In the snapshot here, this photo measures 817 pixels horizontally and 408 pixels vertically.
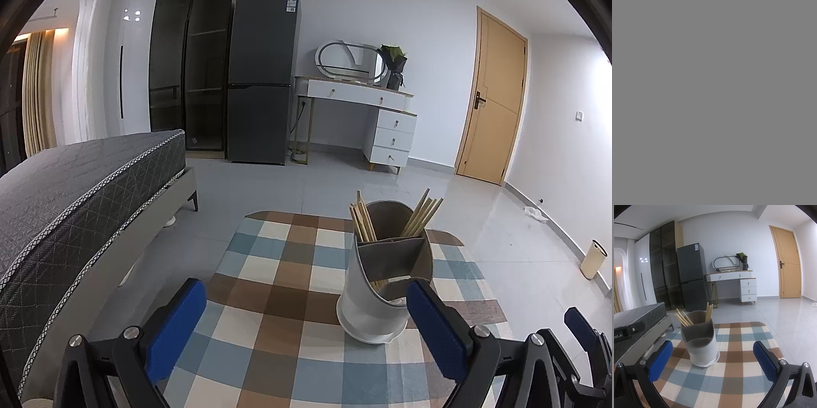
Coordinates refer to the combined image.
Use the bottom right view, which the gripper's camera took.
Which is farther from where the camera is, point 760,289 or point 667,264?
point 760,289

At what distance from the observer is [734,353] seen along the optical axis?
35.2cm

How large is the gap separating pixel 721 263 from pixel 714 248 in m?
0.450

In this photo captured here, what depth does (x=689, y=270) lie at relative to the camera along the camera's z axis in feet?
5.766

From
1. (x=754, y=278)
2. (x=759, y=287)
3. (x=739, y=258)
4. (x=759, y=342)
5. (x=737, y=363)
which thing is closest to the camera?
(x=759, y=342)

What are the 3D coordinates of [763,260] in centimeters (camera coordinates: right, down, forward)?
(122.2, -119.0, 202.2)

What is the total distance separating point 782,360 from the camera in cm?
6.3

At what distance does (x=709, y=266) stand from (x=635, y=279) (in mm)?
2156

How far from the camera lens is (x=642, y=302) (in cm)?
218.3

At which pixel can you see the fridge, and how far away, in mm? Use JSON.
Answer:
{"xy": [692, 275], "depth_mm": 1781}

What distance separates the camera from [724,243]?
199.7 cm

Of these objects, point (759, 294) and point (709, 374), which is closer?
point (709, 374)

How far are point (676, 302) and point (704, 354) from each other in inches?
80.58

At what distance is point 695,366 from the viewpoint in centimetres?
30.1

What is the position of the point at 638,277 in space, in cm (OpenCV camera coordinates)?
(-216.1, -85.9, 197.2)

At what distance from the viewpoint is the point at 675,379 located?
23.8 cm

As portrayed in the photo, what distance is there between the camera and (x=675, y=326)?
57.07 inches

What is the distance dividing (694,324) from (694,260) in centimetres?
171.3
